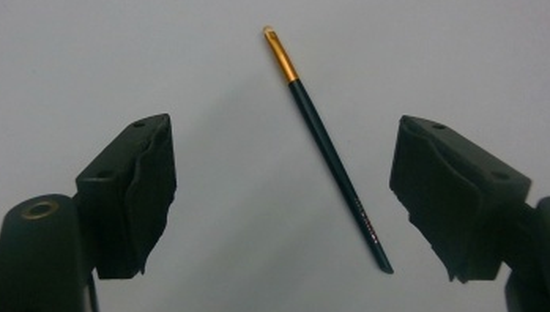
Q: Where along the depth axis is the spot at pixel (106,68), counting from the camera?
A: 20.4 cm
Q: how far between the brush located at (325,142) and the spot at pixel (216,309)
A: 10.1 cm
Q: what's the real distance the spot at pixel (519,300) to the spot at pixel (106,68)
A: 21.8 cm
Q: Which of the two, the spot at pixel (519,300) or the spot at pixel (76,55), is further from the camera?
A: the spot at pixel (76,55)
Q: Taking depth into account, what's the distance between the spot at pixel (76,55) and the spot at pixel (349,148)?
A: 17.5 cm
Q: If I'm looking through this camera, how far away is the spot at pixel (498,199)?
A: 7.5 cm
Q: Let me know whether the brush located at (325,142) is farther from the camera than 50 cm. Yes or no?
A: no
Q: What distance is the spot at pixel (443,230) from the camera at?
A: 8.8 cm
